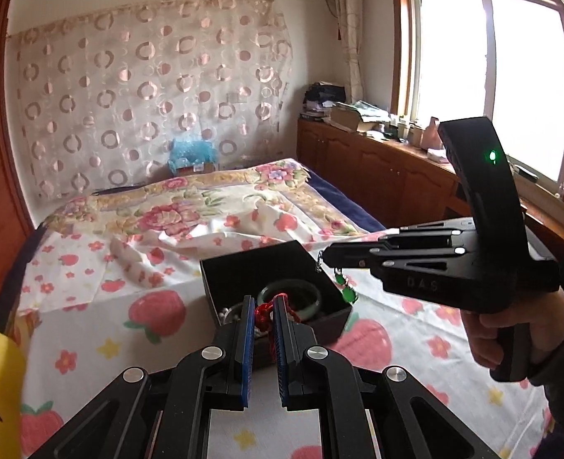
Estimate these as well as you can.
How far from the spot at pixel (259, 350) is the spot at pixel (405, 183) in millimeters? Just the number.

1471

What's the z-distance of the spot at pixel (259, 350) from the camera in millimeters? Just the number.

207

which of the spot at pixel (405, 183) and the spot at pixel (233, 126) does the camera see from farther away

spot at pixel (233, 126)

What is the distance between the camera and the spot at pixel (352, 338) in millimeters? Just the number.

270

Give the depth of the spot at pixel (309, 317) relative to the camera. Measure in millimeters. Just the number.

246

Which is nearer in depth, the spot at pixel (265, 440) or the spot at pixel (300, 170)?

spot at pixel (265, 440)

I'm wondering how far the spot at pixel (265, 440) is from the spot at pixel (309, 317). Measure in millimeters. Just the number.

130

